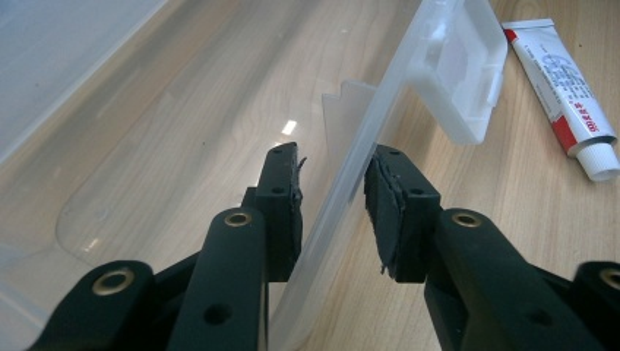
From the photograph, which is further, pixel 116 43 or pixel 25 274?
pixel 116 43

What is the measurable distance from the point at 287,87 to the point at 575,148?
0.181 metres

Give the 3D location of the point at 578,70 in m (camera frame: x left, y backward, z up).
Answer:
(-0.168, -0.197, 0.066)

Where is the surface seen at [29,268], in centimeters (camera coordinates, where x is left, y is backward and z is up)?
(16.3, -18.3, -5.4)

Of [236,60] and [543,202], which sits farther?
[236,60]

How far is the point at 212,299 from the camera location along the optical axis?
0.055m

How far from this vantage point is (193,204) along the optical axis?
19.3 cm

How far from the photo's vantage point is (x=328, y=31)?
25.9 cm

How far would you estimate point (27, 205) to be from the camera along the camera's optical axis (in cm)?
20.4

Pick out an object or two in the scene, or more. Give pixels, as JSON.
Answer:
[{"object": "latch", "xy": [456, 75]}]

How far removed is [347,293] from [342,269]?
0.039ft

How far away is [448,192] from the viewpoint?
0.182 meters

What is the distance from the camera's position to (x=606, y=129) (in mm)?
168

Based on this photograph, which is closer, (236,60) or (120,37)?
(236,60)

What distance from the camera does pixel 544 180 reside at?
0.591 feet

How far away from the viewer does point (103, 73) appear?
0.258 m

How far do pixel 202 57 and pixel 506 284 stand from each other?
10.32 inches

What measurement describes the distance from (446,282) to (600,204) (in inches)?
6.32
